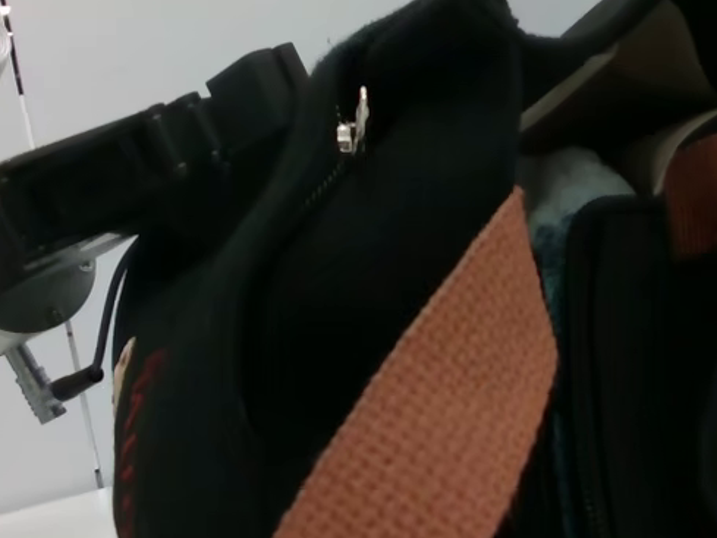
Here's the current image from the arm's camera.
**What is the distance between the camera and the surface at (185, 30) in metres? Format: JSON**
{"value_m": 0.72}

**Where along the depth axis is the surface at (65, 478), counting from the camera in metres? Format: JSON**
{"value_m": 0.71}

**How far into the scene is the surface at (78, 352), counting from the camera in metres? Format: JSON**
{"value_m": 0.71}

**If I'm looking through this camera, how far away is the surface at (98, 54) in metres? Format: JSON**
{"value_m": 0.70}

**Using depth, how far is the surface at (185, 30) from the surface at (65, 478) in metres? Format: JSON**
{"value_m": 0.36}

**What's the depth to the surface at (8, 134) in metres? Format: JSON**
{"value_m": 0.68}

